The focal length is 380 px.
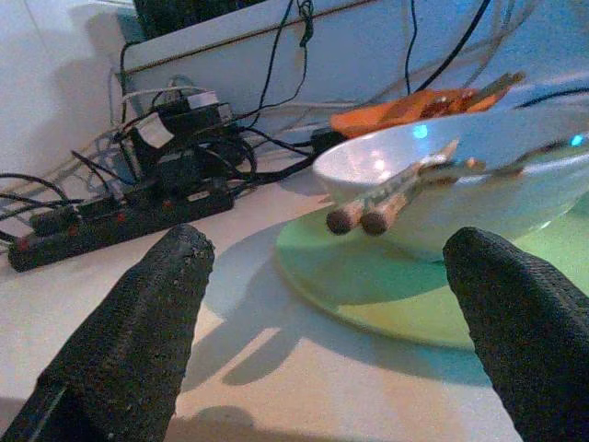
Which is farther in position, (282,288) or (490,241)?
(282,288)

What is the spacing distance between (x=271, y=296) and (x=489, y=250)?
169mm

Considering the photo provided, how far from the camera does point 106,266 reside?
0.365m

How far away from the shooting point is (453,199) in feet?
0.483

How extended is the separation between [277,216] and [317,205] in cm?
4.2

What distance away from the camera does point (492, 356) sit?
0.256ft

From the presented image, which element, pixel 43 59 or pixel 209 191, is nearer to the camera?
pixel 209 191

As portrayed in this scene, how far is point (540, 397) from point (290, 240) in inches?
8.53

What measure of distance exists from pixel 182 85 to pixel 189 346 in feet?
2.212

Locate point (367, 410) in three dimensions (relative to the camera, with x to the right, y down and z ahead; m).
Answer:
(0.028, 0.075, 0.147)

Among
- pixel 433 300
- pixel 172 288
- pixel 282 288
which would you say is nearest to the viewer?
pixel 172 288

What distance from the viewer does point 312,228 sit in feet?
0.937

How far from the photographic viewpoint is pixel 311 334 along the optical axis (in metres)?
0.195

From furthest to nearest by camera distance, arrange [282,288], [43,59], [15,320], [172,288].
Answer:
[43,59] → [15,320] → [282,288] → [172,288]

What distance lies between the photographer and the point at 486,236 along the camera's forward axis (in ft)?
0.288

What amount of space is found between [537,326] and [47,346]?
292 millimetres

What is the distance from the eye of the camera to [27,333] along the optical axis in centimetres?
27.6

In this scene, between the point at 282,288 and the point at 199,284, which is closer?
the point at 199,284

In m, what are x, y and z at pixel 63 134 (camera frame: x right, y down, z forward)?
(-0.365, -0.133, 0.581)

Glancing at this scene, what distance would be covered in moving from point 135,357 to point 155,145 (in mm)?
542

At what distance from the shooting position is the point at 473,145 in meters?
0.266

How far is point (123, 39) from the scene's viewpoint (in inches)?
28.03

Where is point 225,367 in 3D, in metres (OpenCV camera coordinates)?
(-0.036, 0.075, 0.189)
